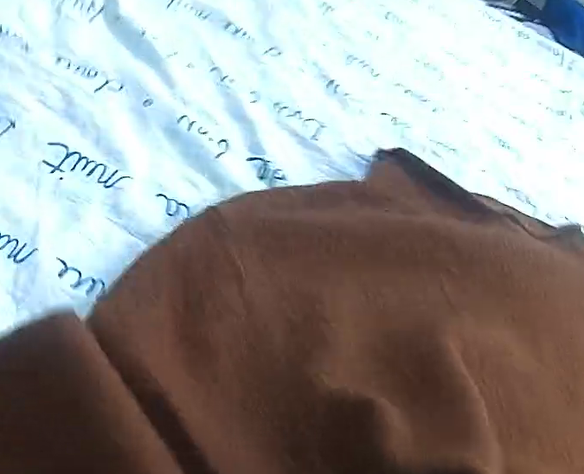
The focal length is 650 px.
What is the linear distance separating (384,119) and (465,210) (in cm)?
10.1

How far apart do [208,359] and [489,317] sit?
16.2cm

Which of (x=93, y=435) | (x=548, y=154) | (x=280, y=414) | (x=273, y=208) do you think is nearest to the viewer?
(x=93, y=435)

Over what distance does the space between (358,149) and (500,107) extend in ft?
0.753

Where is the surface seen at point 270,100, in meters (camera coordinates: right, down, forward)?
(-0.012, -0.086, 0.401)

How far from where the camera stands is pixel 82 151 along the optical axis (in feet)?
1.005

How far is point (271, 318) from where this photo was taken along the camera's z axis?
0.869 ft

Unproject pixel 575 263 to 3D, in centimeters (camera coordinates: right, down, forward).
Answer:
(18.8, 1.0, 40.0)

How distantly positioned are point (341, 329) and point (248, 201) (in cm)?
8.1

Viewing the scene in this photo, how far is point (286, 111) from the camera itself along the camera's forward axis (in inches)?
15.75

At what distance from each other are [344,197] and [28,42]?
205mm

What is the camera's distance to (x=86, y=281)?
250 mm

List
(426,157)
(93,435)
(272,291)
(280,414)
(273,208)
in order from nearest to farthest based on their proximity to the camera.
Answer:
(93,435)
(280,414)
(272,291)
(273,208)
(426,157)

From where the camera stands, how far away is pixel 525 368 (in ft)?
1.002

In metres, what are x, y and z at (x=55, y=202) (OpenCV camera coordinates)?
(-0.105, -0.018, 0.278)

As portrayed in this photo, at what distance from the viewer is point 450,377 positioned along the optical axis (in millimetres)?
264

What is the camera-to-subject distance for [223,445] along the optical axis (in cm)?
21.0

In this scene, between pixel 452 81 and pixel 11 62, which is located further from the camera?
pixel 452 81

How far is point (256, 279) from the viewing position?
0.276 meters

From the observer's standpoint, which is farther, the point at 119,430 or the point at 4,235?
the point at 4,235

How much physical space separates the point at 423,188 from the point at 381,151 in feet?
0.108

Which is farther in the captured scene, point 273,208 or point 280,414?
point 273,208

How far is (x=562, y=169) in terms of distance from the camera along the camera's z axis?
52.4cm
